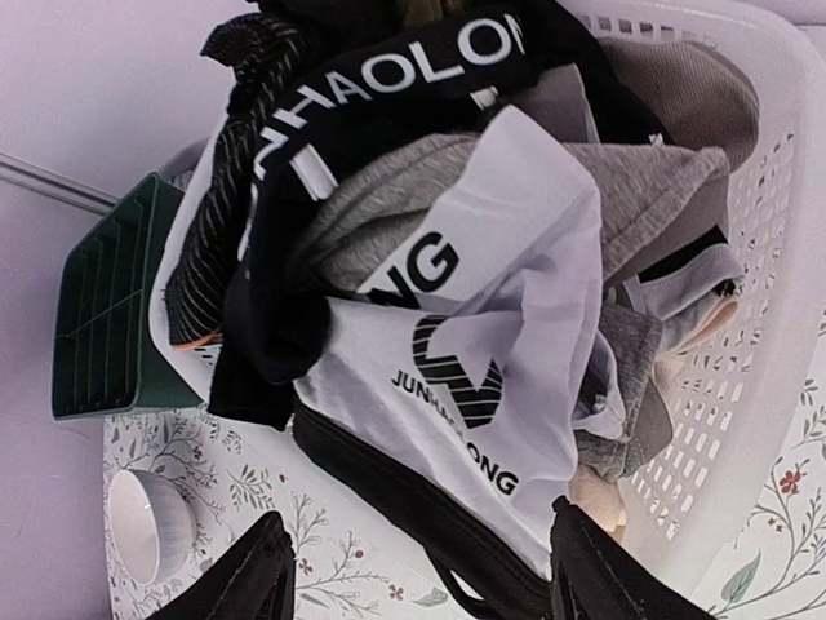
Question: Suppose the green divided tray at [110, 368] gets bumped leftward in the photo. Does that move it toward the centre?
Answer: No.

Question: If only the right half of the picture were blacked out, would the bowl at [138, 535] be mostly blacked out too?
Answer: No.

